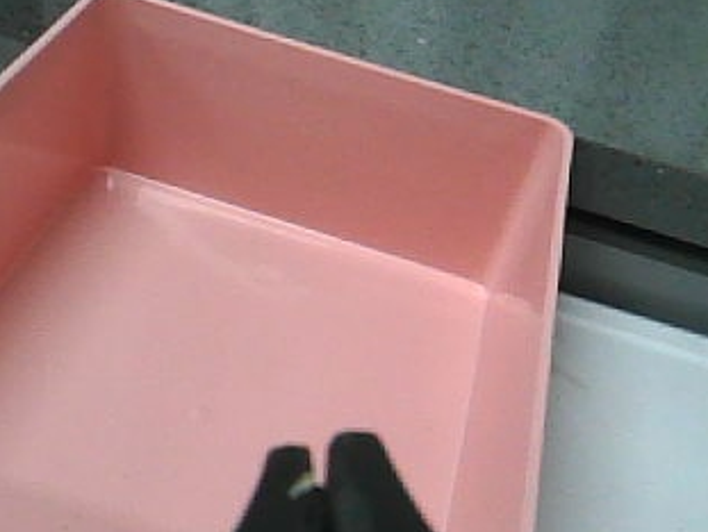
Input: So how far away from us is point x=686, y=42 in this picture?
Output: From the lens, point x=686, y=42 is about 0.667 m away.
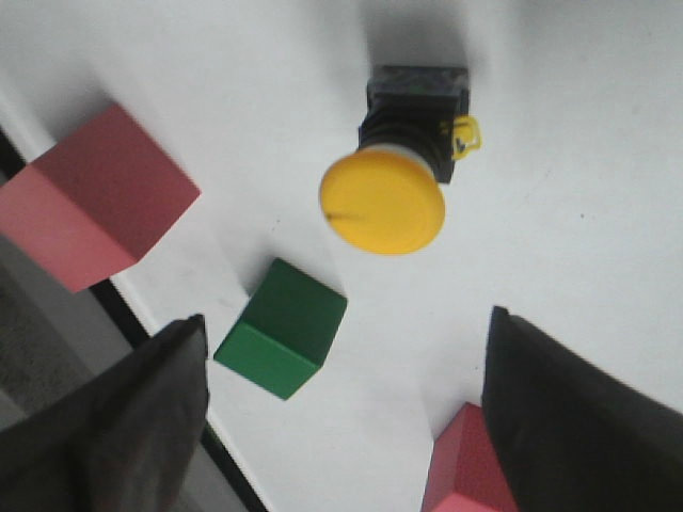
Input: So how far away from us is point x=538, y=171 in this picture?
Output: From the lens, point x=538, y=171 is about 0.203 m away.
